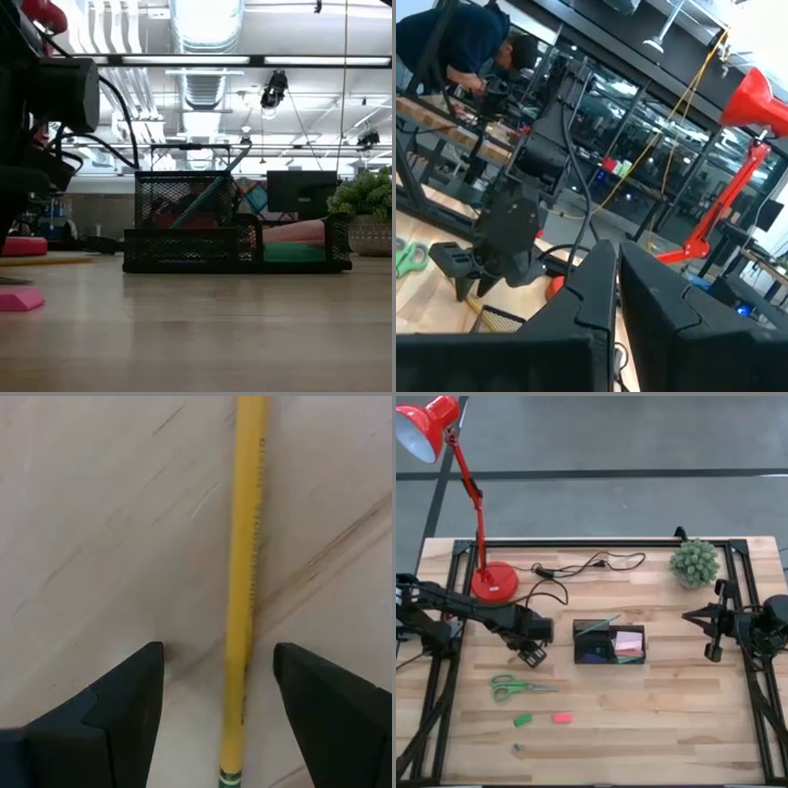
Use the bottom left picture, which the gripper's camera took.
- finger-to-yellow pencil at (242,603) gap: 2 centimeters
